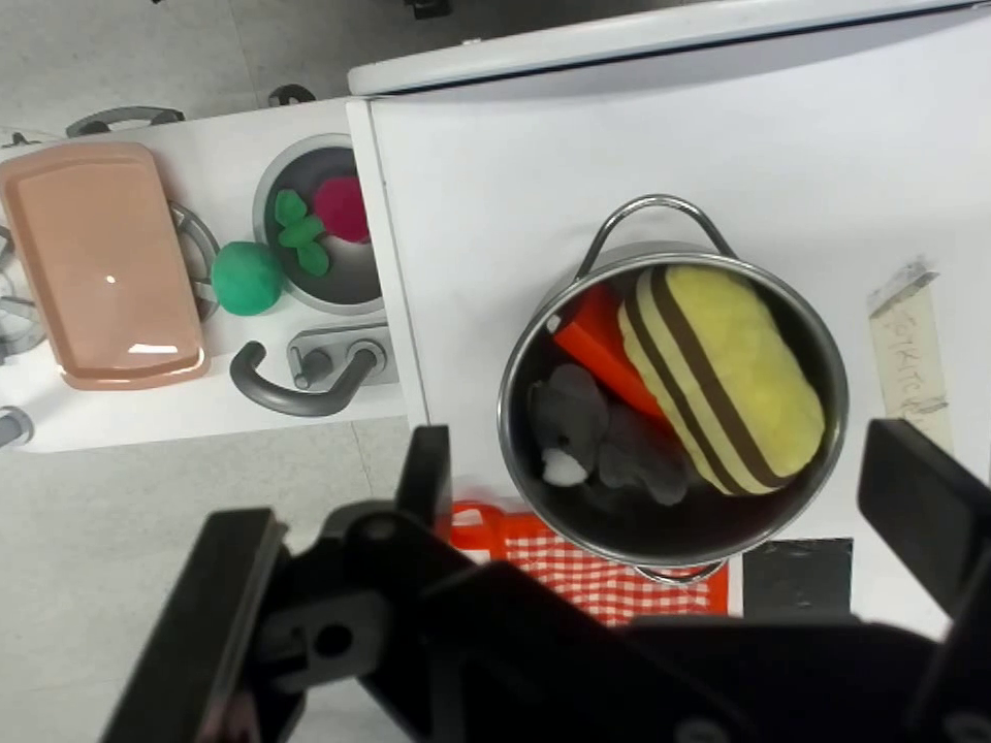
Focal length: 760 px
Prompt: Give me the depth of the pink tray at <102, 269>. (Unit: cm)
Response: Maybe 68.8 centimeters.

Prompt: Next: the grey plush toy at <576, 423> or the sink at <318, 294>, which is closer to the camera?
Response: Pretty sure it's the grey plush toy.

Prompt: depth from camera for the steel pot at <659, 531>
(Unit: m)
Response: It's roughly 0.294 meters from the lens.

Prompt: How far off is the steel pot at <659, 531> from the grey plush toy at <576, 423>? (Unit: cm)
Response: I'd say 5.3 centimeters.

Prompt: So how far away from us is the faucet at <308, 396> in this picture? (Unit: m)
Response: Its depth is about 0.579 meters.

